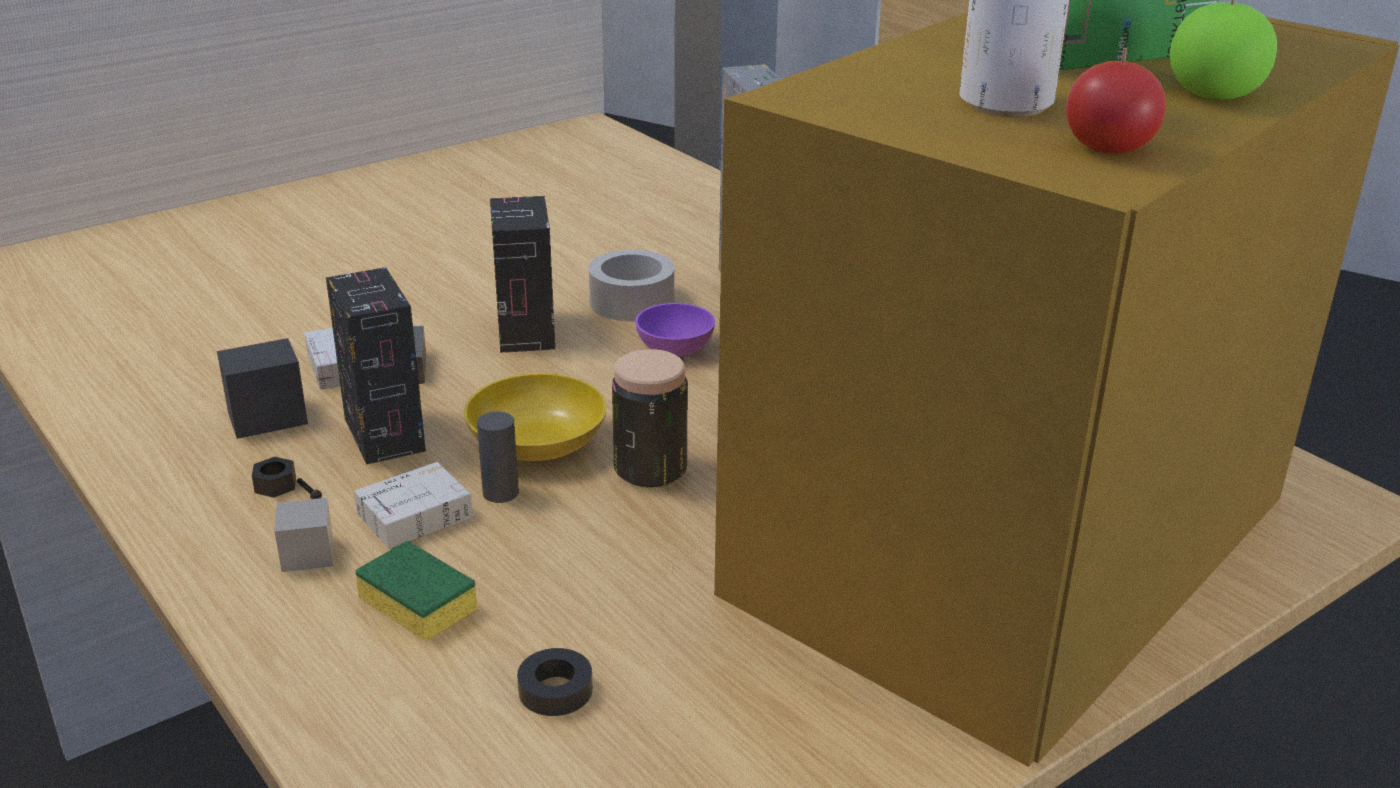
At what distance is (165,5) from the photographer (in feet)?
6.16

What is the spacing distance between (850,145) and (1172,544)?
0.45 meters

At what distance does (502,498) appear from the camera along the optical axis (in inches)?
53.72

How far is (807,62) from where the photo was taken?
14.954 feet

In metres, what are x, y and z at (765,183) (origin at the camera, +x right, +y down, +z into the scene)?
(0.048, -0.154, 1.023)

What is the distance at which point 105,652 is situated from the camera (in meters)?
2.23

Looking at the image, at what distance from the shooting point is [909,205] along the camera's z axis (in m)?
0.94

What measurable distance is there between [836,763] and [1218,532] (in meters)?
0.43

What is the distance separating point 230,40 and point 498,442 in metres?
0.94

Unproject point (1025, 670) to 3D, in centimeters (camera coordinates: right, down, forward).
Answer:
(24.0, 20.4, 103.3)

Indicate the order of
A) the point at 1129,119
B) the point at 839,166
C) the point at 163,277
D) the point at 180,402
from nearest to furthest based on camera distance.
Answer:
the point at 1129,119, the point at 839,166, the point at 180,402, the point at 163,277

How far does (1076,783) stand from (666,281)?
1.13 meters

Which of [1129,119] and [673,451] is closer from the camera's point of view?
[1129,119]

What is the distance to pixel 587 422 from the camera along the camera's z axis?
1.47 metres

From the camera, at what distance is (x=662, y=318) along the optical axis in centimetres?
166.8

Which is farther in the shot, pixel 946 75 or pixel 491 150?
pixel 491 150

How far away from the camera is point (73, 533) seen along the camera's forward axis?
210.8 cm
